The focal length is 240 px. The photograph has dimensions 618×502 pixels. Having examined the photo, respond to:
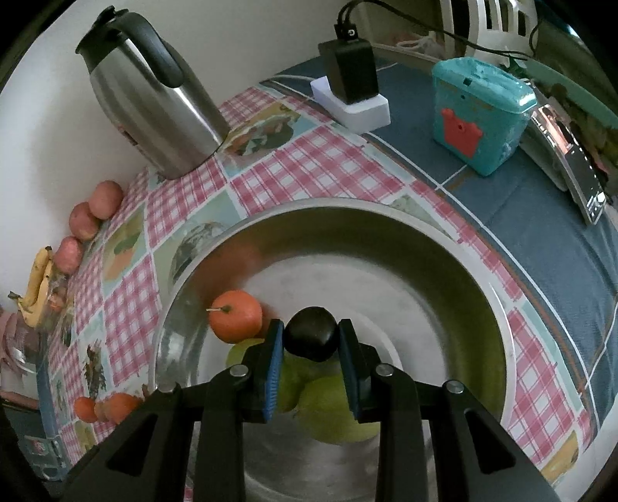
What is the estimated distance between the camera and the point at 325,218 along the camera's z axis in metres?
0.15

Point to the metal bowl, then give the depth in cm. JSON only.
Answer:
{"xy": [498, 320], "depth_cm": 8.8}

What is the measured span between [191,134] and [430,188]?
274 millimetres

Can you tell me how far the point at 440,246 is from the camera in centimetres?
11.4

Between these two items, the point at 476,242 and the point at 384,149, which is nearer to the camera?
the point at 476,242

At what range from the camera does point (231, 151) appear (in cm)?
25.5

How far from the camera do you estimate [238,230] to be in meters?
0.15

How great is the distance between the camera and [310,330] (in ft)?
0.36

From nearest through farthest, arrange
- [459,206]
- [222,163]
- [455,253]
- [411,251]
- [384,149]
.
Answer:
[455,253] < [411,251] < [459,206] < [384,149] < [222,163]

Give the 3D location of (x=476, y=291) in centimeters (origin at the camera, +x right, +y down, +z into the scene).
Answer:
(8.8, 1.3, 10.1)

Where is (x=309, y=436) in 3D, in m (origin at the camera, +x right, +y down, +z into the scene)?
(0.001, 0.109, 0.122)

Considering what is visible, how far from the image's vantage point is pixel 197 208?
0.755ft

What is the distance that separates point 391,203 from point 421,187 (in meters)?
0.03

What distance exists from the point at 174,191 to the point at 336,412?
0.30 meters

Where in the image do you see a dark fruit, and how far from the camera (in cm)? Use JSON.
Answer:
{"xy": [311, 333], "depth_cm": 11.1}

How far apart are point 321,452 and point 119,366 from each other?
23.5cm

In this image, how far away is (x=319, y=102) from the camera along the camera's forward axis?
0.801 ft

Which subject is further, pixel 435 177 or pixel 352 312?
pixel 435 177

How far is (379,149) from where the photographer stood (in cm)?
19.3
